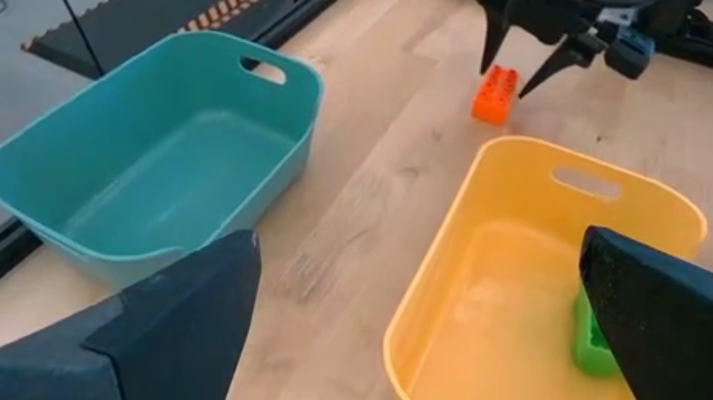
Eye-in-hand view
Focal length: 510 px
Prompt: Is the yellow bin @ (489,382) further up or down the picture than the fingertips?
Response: Down.

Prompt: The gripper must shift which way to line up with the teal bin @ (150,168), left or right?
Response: Left.

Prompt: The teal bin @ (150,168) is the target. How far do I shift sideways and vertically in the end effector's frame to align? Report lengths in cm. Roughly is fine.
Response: 19 cm left and 8 cm down.

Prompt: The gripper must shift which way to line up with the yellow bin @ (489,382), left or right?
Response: Right.

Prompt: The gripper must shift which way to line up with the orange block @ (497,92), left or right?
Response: Right.

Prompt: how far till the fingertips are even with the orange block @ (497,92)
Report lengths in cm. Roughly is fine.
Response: Roughly 37 cm.

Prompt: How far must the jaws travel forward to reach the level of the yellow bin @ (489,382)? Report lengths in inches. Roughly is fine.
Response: Roughly 6 in.

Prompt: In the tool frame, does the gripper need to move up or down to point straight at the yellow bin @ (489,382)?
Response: Down.

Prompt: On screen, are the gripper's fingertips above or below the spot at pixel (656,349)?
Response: Above.

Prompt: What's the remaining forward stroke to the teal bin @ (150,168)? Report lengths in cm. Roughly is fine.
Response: Roughly 28 cm.

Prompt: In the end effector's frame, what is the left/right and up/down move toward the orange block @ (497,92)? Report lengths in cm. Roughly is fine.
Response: 10 cm right and 4 cm down.

